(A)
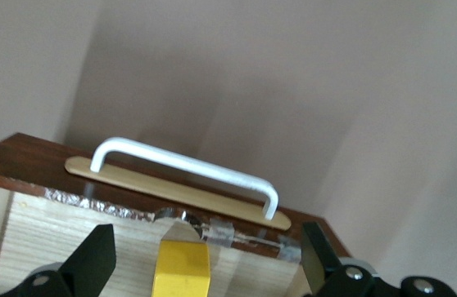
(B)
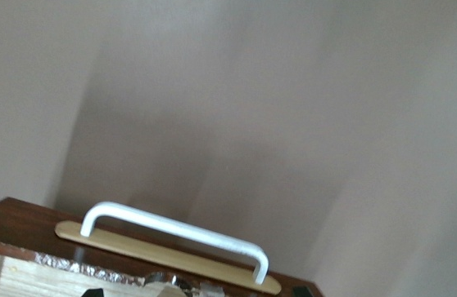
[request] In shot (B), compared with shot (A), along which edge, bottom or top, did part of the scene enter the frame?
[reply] top
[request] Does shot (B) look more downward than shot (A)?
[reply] no
